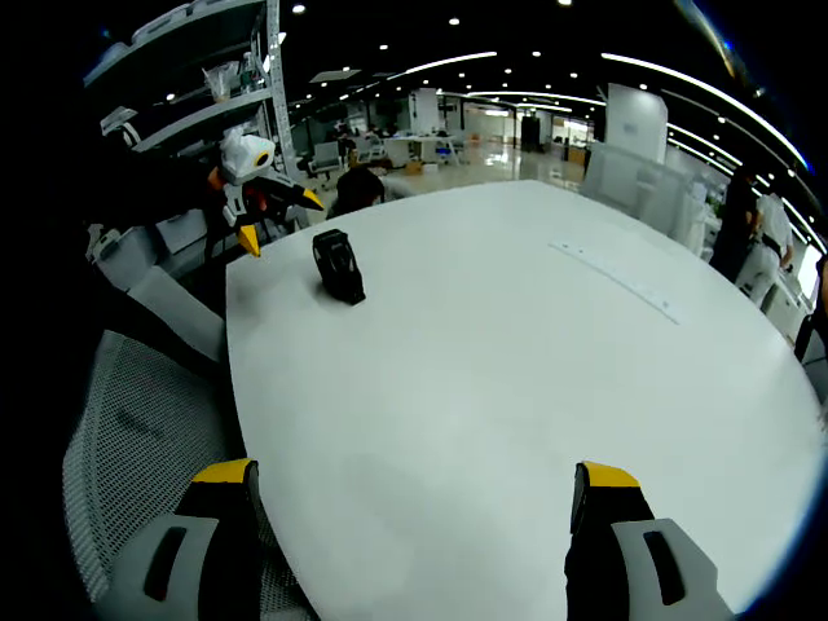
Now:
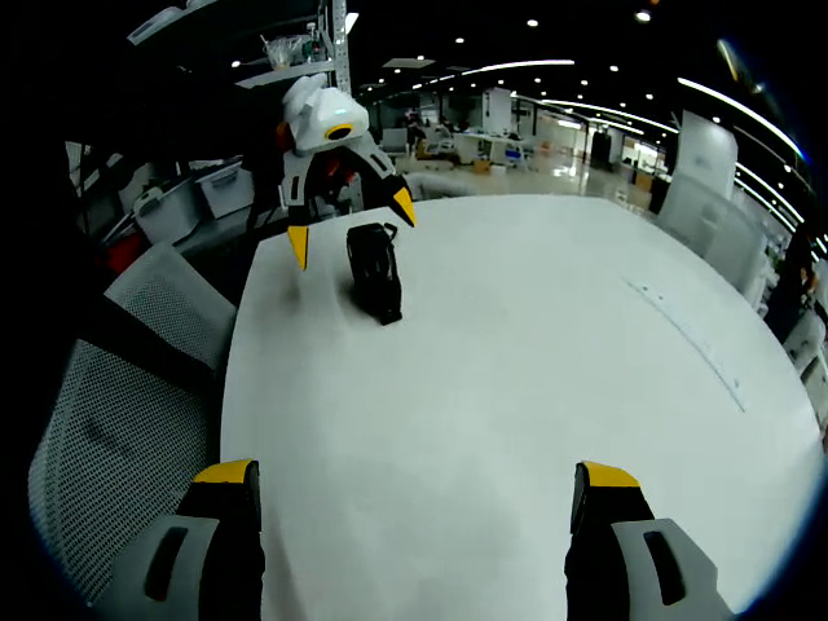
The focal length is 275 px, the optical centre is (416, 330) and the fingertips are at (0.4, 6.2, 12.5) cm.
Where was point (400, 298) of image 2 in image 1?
[361, 283]
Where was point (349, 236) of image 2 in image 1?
[315, 242]
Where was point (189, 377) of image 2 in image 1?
[204, 368]
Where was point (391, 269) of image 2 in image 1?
[352, 262]
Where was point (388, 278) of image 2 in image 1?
[350, 270]
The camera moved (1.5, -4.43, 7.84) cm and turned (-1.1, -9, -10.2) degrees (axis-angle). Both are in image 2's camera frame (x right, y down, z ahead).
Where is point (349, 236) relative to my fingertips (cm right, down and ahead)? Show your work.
Match in image 1: (315, 242)
Lens distortion: too large to triangulate
Depth ≈ 28.1 cm
Right of the camera ≈ -7.2 cm
Down from the camera ≈ -10.3 cm
From the fingertips = (right, down, depth) - fingertips = (-7.2, -10.3, 28.1) - (0.4, 6.2, 12.5) = (-7.6, -16.5, 15.6) cm
Is that point where the fingertips would close? no
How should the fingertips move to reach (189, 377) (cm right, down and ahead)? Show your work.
Match in image 1: (204, 368)
Lens distortion: too large to triangulate
Depth ≈ 20.5 cm
Right of the camera ≈ -22.9 cm
Down from the camera ≈ 4.7 cm
From the fingertips = (right, down, depth) - fingertips = (-22.9, 4.7, 20.5) - (0.4, 6.2, 12.5) = (-23.3, -1.5, 8.0) cm
Is that point where the fingertips would close? no
